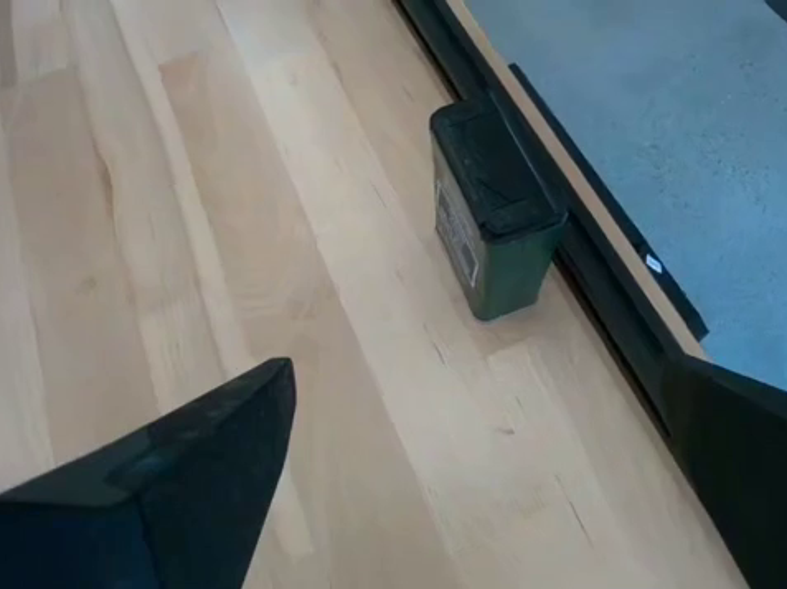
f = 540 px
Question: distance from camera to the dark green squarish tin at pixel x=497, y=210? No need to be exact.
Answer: About 18 cm.

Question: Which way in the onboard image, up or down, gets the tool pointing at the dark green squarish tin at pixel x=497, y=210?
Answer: Up.

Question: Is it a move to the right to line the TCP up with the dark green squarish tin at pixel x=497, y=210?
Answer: Yes.

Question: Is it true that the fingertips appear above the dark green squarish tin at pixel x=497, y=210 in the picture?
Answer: No.

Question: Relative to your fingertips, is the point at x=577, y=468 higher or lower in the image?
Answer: Lower.

